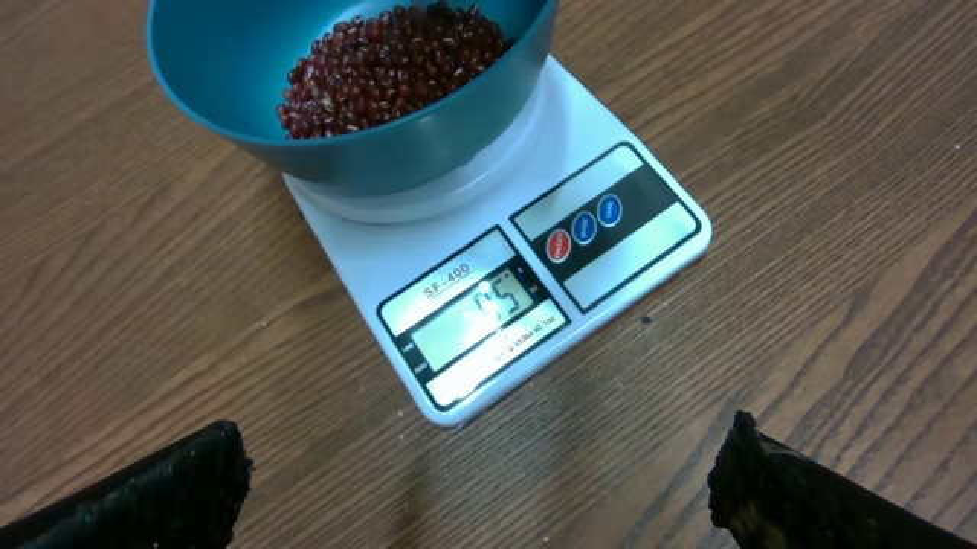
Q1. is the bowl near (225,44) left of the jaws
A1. yes

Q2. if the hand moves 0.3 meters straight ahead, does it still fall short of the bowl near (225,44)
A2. no

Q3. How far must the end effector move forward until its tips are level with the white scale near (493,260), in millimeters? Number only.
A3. 133

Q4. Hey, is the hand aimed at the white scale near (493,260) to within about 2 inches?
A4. yes

